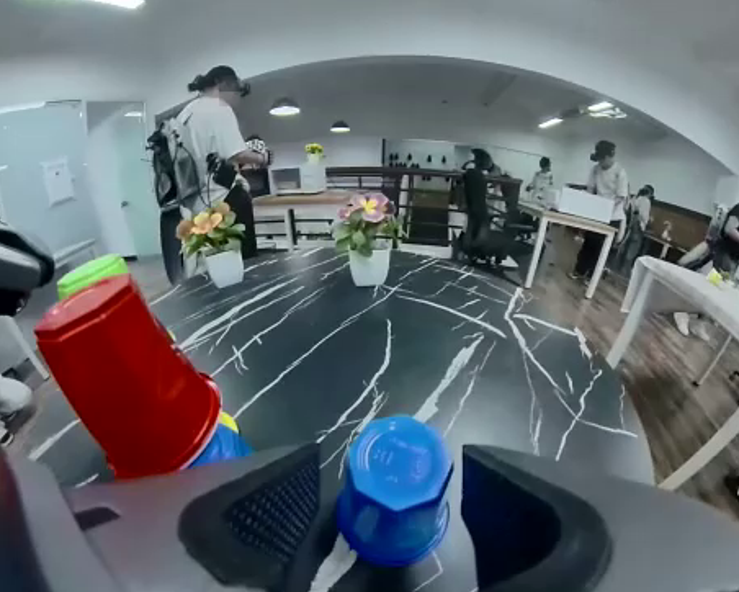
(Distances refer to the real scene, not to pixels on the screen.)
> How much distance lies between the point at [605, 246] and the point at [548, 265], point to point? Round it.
1.0 m.
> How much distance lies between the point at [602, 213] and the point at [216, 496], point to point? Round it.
2.9 m.
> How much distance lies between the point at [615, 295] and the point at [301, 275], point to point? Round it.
3.2 m.
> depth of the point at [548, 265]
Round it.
2.7 m.
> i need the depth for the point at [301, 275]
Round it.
0.5 m.
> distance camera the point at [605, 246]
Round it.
1.7 m.
